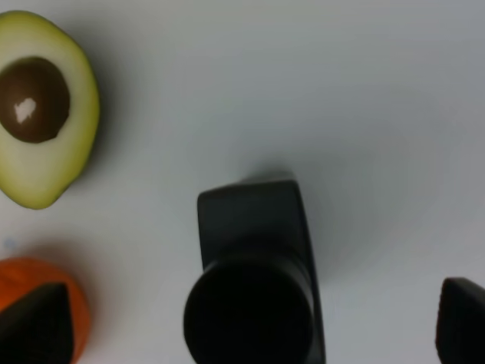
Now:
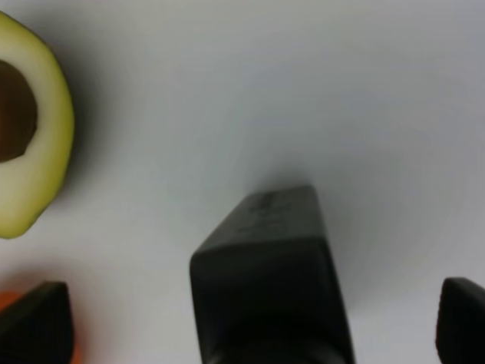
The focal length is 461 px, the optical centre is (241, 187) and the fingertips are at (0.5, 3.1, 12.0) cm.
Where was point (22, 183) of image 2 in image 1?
[52, 161]
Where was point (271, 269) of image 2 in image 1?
[255, 201]
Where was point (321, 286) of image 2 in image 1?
[291, 212]
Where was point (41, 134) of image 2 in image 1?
[71, 121]
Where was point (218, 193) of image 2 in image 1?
[214, 179]
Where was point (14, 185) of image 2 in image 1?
[45, 163]
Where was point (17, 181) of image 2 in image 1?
[48, 160]
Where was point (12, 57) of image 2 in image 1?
[53, 57]
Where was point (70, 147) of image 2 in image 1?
[94, 134]
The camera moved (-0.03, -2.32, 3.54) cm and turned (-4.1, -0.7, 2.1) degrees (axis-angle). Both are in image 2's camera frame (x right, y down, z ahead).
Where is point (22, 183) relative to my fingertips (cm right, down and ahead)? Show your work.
Match in image 1: (52, 161)
Lens distortion: small
Without the rotation = (52, 161) rotated by (4.1, 0.7, -2.1) degrees = (56, 135)
Parallax in y = 135 - 183 = -48 px
Pixels from centre = 135 - 187 = -52 px
Depth = (focal length * move down - pixels from centre * move ahead) / parallax = (461 * (-2.32) - (-52) * 3.54) / (-48) = (-1069.52 - (-184.08)) / (-48) = -885.44 / (-48) = 18.4 cm
Right of the camera = (x - centre x) * depth / focal length = (22 - 241) * 18.4 / 461 = -8.7 cm
Down from the camera = (y - centre y) * depth / focal length = (183 - 187) * 18.4 / 461 = -0.2 cm
From the fingertips = (right, down, depth) - fingertips = (-8.7, -0.2, 18.4) - (0.5, 3.1, 12.0) = (-9.2, -3.3, 6.4) cm
Between the fingers? no
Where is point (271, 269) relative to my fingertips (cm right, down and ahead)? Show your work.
Match in image 1: (255, 201)
Lens distortion: small
Without the rotation = (255, 201) rotated by (4.1, 0.7, -2.1) degrees = (261, 167)
Parallax in y = 167 - 269 = -102 px
Pixels from centre = 167 - 187 = -20 px
Depth = (focal length * move down - pixels from centre * move ahead) / parallax = (461 * (-2.32) - (-20) * 3.54) / (-102) = (-1069.52 - (-70.8)) / (-102) = -998.72 / (-102) = 9.8 cm
Right of the camera = (x - centre x) * depth / focal length = (271 - 241) * 9.8 / 461 = 0.6 cm
Down from the camera = (y - centre y) * depth / focal length = (269 - 187) * 9.8 / 461 = 1.7 cm
From the fingertips = (right, down, depth) - fingertips = (0.6, 1.7, 9.8) - (0.5, 3.1, 12.0) = (0.1, -1.4, -2.2) cm
Between the fingers? no
